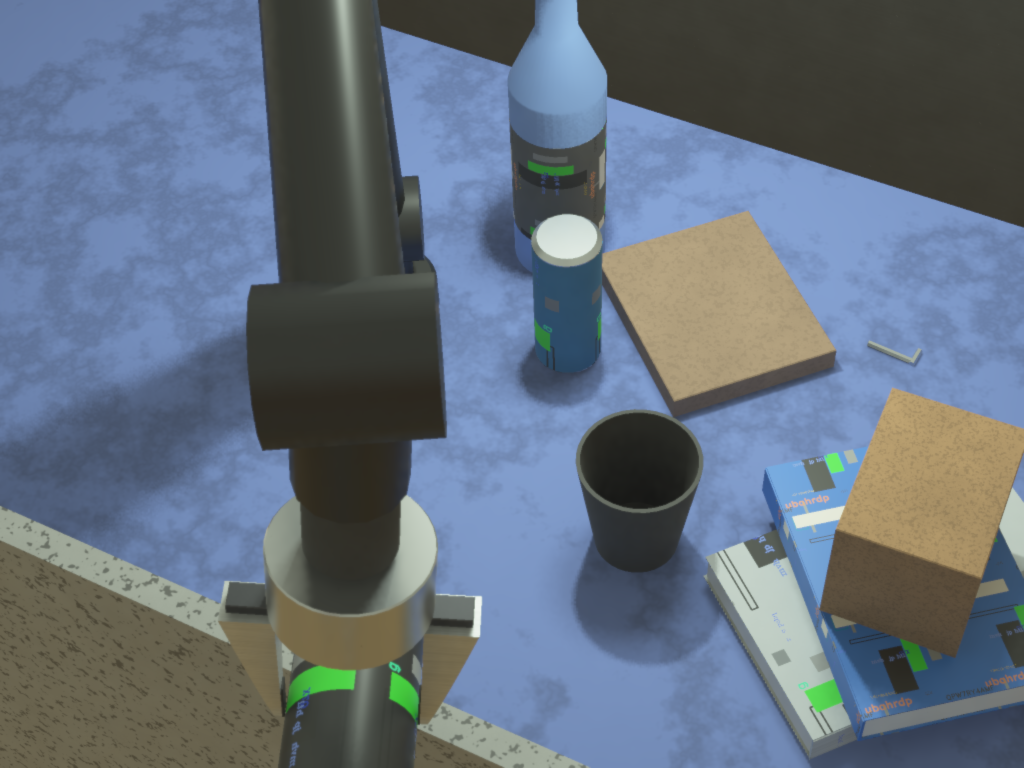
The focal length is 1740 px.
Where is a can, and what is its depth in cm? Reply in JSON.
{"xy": [567, 292], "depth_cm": 130.8}
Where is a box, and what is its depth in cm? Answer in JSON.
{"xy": [714, 313], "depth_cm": 139.5}
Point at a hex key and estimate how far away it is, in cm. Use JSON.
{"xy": [896, 354], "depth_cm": 138.5}
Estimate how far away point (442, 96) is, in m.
1.59
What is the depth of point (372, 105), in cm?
73.8
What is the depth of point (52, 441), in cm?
136.4
